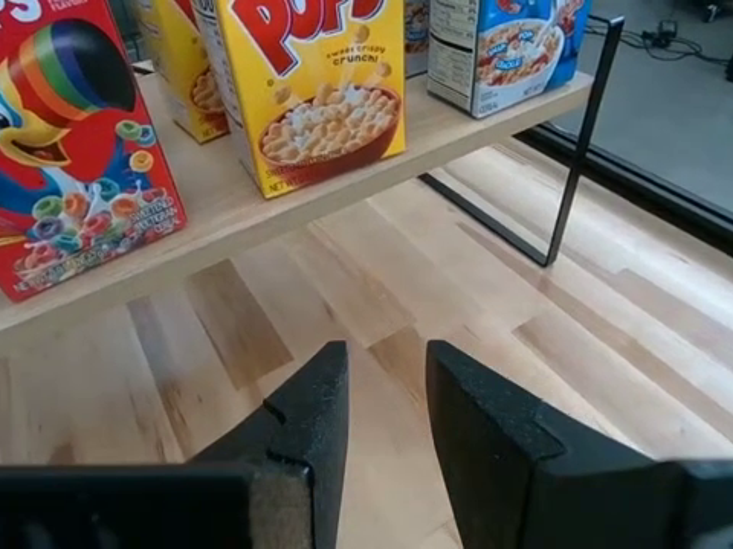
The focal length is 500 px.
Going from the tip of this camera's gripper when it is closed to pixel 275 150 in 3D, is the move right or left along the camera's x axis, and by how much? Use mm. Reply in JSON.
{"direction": "left", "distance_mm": 44}

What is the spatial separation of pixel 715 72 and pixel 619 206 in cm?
273.6

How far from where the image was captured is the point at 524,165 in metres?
0.492

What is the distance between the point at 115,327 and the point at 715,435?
39.9 centimetres

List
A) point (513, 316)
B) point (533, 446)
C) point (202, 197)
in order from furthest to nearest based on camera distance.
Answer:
point (513, 316)
point (202, 197)
point (533, 446)

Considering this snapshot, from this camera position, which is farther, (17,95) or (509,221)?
(509,221)

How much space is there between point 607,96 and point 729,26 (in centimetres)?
119.6

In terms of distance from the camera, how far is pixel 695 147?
204.9 cm

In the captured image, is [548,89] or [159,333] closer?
[548,89]

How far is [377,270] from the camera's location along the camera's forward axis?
39.7 centimetres

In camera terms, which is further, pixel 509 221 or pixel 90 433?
pixel 509 221

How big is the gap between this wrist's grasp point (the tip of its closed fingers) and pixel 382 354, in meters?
0.231

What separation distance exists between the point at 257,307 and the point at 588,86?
0.262 metres

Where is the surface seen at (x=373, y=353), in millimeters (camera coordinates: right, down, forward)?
(4, 54, 339)

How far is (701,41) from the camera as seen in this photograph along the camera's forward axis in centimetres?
278.1

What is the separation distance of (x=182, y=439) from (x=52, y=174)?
191 mm

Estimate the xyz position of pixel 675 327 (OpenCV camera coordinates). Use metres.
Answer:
(0.210, 0.036, 0.343)

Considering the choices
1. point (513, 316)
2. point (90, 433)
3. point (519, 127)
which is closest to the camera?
point (519, 127)

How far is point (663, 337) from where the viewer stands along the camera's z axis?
33.8cm

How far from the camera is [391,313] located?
0.365 m

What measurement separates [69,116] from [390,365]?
236mm

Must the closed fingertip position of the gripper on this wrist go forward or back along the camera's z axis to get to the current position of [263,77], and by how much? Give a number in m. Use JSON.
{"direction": "forward", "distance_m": 0.074}

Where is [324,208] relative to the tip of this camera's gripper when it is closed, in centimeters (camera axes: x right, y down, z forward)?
(-2.5, -4.9, 11.6)

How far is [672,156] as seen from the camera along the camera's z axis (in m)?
2.007

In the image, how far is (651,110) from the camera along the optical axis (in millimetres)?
2287

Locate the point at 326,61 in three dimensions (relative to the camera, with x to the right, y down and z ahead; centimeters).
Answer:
(-1.6, -8.3, 19.2)

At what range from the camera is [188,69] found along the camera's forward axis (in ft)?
0.760
